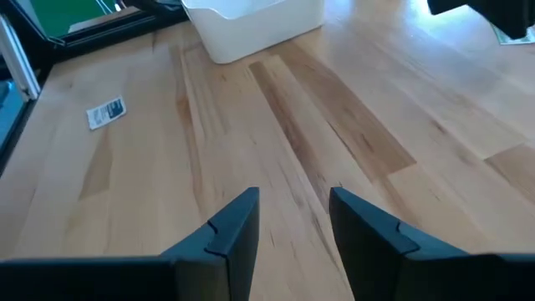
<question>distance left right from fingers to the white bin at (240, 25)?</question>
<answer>Something like 53 millimetres left.</answer>
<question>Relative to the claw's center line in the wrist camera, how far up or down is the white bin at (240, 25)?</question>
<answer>Nudge it 86 millimetres up.</answer>
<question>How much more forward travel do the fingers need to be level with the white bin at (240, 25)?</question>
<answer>About 286 millimetres.</answer>
